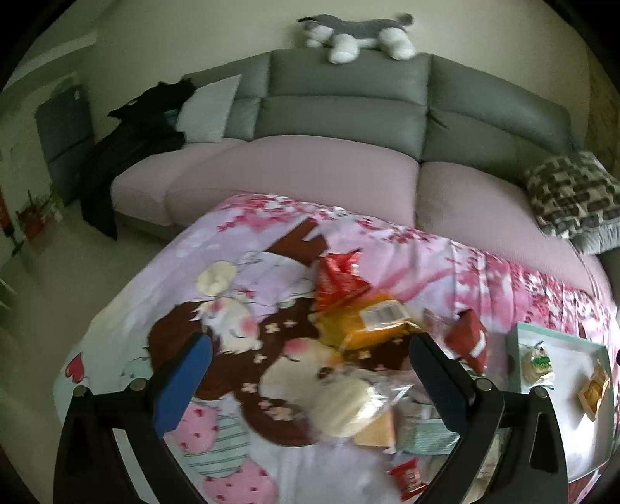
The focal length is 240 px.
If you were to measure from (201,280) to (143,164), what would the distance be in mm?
956

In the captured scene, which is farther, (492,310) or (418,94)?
(418,94)

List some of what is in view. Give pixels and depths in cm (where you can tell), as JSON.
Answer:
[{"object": "orange packet", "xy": [371, 317], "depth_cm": 22.2}, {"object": "plush toy", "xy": [357, 35]}, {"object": "tray", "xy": [515, 349]}, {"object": "pink seat cover", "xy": [310, 166], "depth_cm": 62.4}, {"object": "red bag", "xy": [337, 279], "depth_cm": 26.4}, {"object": "red box", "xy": [469, 337], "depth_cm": 19.6}]

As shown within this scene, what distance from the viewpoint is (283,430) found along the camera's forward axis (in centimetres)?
18.2

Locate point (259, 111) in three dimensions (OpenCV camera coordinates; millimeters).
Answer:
(-241, -762, 970)

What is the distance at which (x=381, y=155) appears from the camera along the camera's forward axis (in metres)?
0.718

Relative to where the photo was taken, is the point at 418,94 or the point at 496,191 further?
the point at 418,94

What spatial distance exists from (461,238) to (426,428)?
377 millimetres

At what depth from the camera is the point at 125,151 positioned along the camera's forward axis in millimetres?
833

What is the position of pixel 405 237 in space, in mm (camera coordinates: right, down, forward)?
(162, -50, 375)

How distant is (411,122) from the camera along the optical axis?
748 millimetres

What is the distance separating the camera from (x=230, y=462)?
15.5cm

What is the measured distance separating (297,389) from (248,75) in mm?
1347

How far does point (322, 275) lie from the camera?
0.273 metres

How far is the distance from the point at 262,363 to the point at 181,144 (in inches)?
42.53

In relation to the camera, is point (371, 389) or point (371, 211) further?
point (371, 211)

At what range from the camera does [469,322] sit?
0.204 m

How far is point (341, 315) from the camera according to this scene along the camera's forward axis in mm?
232
